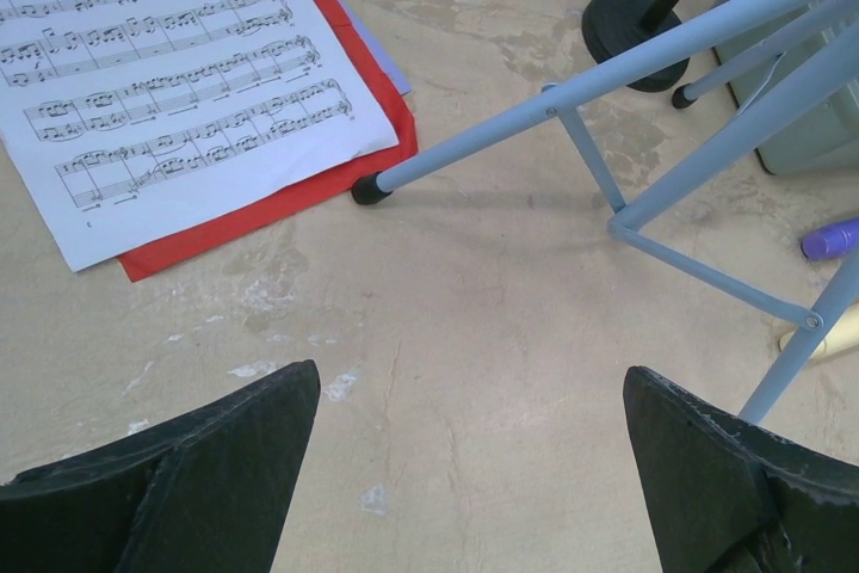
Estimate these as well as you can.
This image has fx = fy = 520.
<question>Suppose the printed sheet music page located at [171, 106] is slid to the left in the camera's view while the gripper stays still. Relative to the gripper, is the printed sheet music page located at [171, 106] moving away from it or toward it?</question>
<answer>Away from it</answer>
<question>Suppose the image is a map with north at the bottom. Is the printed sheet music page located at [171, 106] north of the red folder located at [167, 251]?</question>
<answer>No</answer>
